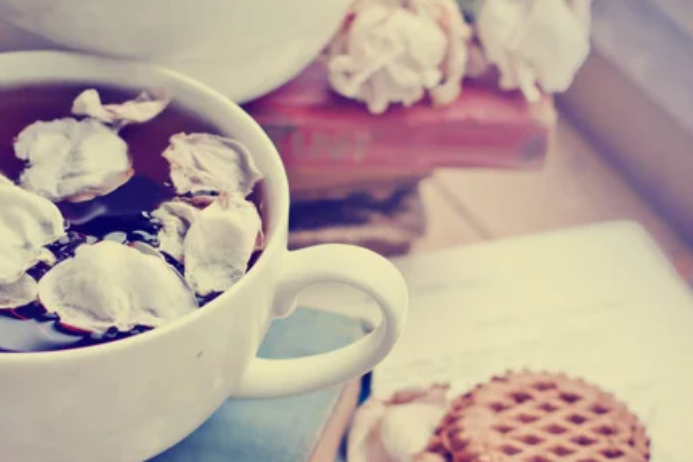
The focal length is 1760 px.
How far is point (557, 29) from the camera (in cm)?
56.2
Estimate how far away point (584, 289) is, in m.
0.61
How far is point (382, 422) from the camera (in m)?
0.54
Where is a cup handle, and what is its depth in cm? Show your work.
Location: (344, 356)
Edge pixels: (268, 397), (382, 257)
Apparent size = √((382 − 268)² + (397 − 257)²) = 181 px
True size ≈ 4.7 cm
Distance = focal length × true size ÷ apparent size = 1760 × 4.7 ÷ 181 = 45.7 cm
